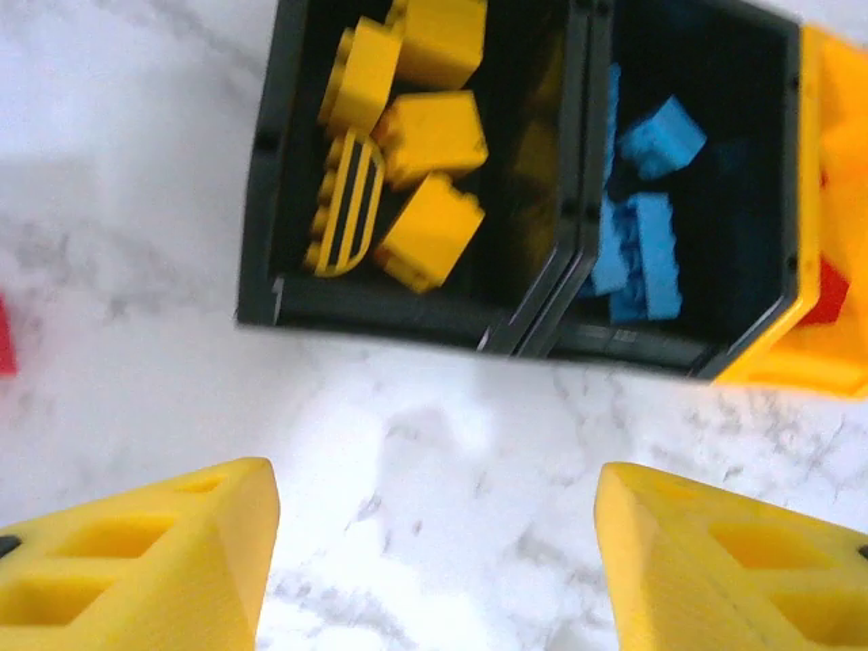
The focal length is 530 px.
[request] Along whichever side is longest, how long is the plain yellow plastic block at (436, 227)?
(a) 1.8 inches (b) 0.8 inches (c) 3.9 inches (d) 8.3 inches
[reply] (a)
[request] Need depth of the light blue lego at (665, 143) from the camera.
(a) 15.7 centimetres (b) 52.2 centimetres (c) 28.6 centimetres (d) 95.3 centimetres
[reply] (c)
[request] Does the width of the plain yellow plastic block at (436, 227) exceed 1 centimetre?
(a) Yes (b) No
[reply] (a)
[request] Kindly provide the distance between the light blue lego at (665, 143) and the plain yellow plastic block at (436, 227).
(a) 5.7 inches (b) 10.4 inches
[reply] (a)
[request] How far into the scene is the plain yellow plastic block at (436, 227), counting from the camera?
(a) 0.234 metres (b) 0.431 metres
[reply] (a)
